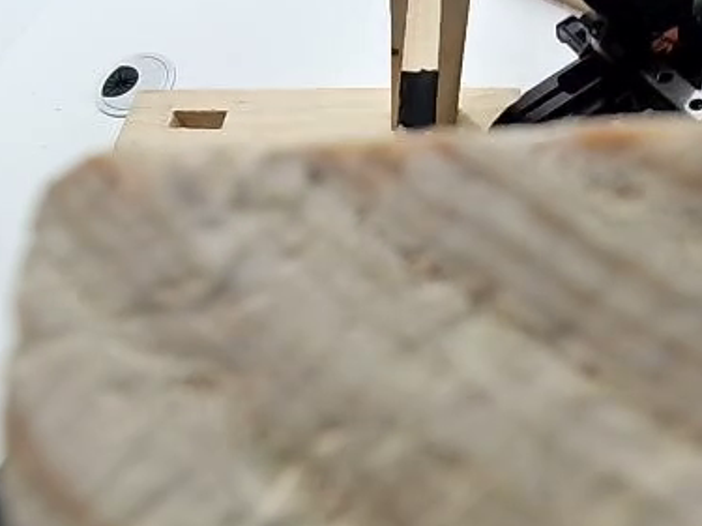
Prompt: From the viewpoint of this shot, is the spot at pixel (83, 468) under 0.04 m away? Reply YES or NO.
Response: NO

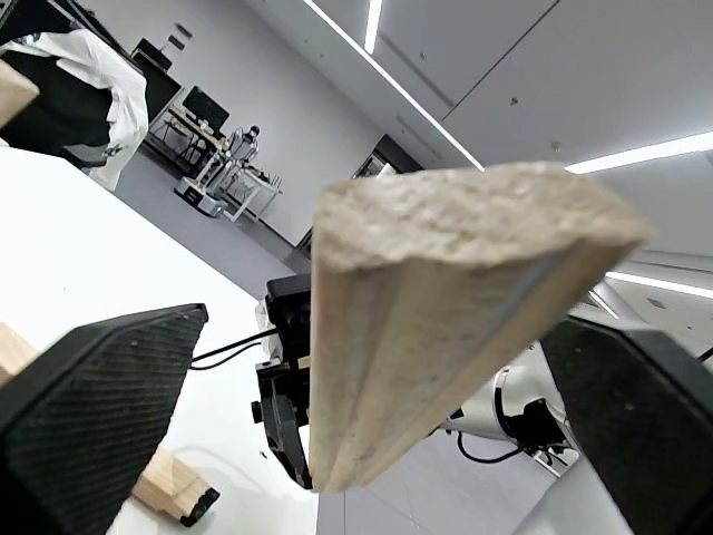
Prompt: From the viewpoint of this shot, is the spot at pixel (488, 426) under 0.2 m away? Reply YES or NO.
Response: NO

